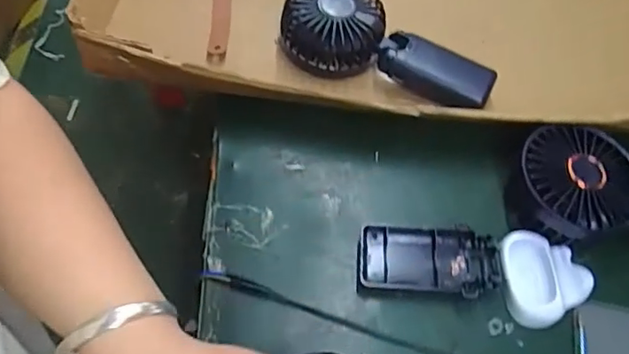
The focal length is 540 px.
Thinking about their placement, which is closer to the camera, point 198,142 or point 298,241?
point 298,241

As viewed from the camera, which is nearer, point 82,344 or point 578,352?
point 82,344

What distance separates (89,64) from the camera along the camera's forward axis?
1.387 ft

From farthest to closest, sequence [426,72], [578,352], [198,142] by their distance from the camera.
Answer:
[198,142], [426,72], [578,352]

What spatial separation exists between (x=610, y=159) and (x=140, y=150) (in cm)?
106.3

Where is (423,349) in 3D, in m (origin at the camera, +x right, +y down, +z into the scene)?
(0.070, 0.111, 0.352)

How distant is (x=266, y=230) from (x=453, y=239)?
0.436ft

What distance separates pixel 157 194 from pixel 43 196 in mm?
898

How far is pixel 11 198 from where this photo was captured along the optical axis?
0.322 m

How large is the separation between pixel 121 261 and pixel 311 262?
0.124 meters

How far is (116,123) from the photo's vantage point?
1268mm

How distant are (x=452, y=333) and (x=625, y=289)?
0.435 feet

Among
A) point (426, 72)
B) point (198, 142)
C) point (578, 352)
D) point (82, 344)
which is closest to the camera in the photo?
point (82, 344)

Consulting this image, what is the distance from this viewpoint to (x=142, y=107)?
1280 millimetres

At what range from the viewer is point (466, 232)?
0.378 metres

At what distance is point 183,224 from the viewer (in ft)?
3.924

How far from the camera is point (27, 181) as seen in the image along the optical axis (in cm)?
33.1

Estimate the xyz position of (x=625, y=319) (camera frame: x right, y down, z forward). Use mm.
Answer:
(211, 96, 362)

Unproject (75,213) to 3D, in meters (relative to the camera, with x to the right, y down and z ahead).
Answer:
(-0.141, 0.021, 0.329)

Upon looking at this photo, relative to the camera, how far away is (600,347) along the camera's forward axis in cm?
35.4

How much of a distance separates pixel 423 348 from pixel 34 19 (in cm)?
138.6

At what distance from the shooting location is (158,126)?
4.168 feet

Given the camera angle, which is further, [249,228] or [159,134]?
[159,134]
